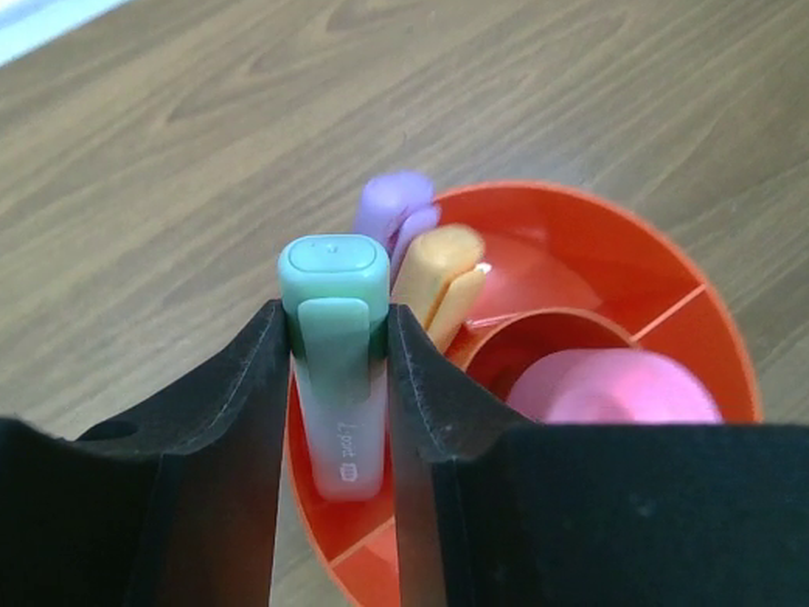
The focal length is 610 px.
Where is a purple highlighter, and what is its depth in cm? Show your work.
Location: (398, 210)
Opposite edges: (362, 192), (417, 235)
Size in the image = √((417 − 362)² + (235 − 192)²) = 70 px
True size ≈ 1.9 cm
Distance = focal length × true size / size in the image = 610 × 1.9 / 70 = 16.6 cm
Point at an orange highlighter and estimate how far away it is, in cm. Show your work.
Location: (443, 272)
Opposite edges: (403, 261), (474, 299)
Size in the image = √((474 − 403)² + (299 − 261)²) = 81 px
True size ≈ 2.2 cm
Distance = focal length × true size / size in the image = 610 × 2.2 / 81 = 16.6 cm
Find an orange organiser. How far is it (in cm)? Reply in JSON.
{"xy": [584, 277], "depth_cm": 24.4}
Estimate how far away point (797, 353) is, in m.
0.294
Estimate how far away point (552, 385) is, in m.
0.139
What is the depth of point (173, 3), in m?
0.302
